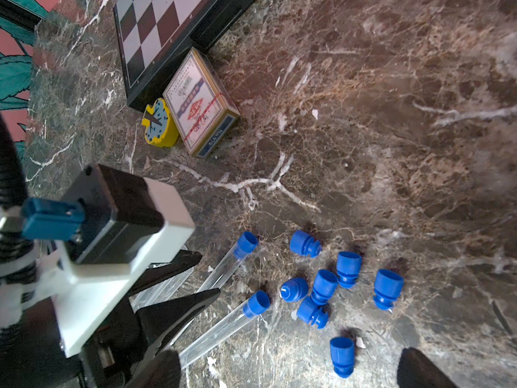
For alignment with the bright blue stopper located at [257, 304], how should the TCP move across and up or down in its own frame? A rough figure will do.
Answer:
left: 2 cm, then down: 7 cm
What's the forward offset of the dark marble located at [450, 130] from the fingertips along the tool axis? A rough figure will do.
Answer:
10 cm
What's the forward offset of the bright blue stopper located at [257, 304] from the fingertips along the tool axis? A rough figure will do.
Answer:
9 cm
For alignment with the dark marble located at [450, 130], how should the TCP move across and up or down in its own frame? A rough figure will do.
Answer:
right: 10 cm, then up: 6 cm
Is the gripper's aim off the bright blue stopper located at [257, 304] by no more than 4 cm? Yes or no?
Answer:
no
